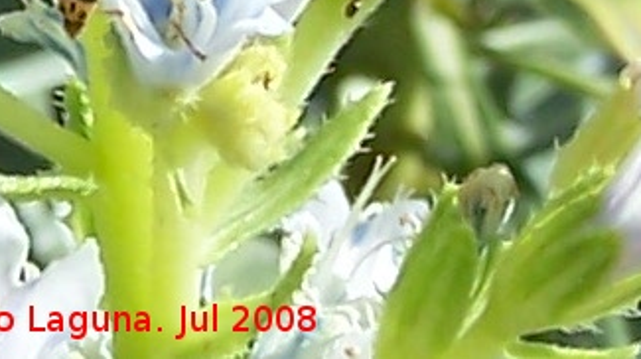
depth at the green stem at pixel x=121, y=192: 13.9 cm
